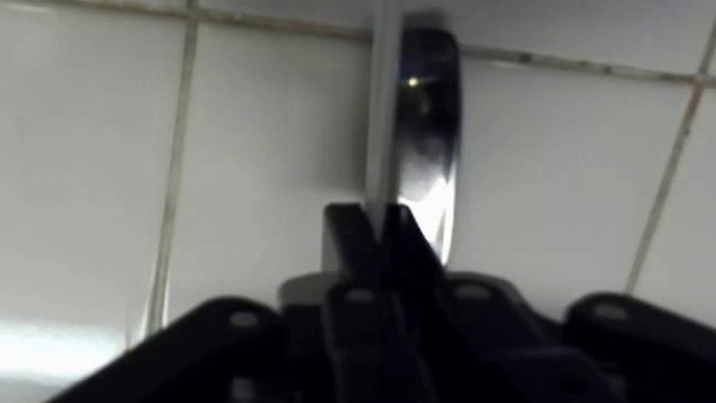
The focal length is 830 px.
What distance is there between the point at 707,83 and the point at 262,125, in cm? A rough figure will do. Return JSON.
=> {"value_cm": 10}
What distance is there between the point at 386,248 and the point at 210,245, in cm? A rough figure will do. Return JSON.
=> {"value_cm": 4}
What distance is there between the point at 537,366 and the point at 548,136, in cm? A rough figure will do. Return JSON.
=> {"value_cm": 9}
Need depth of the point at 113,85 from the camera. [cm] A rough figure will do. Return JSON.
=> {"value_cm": 17}
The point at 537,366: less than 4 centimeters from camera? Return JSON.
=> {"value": false}
